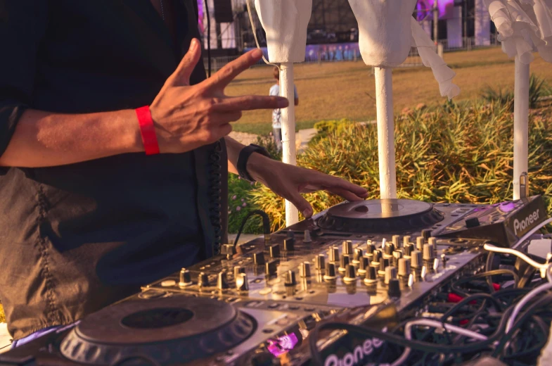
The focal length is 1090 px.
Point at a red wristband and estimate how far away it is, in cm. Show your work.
Pixel: (148, 130)
Opposite edges: (142, 107), (152, 154)
Apparent span = √((152 - 142)² + (154 - 107)²) = 48 px
True span ≈ 6.1 cm
Distance from the camera = focal length · true span / apparent span = 1090 · 6.1 / 48 = 138.5 cm
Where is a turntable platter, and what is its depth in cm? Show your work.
Pixel: (157, 331)
Opposite edges: (62, 343), (254, 322)
Apparent span = √((254 - 62)² + (343 - 322)²) = 193 px
True span ≈ 20.4 cm
Distance from the camera = focal length · true span / apparent span = 1090 · 20.4 / 193 = 115.2 cm
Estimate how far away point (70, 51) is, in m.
1.543
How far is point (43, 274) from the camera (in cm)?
153.7
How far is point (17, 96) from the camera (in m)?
1.451
